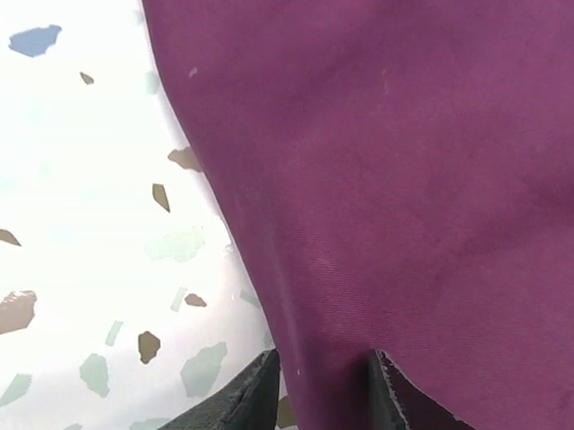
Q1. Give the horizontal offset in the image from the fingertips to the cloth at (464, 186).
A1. right by 2.2 inches

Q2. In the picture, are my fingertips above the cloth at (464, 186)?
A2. no

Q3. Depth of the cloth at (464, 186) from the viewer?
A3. about 7.3 inches

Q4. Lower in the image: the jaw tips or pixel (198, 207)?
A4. the jaw tips

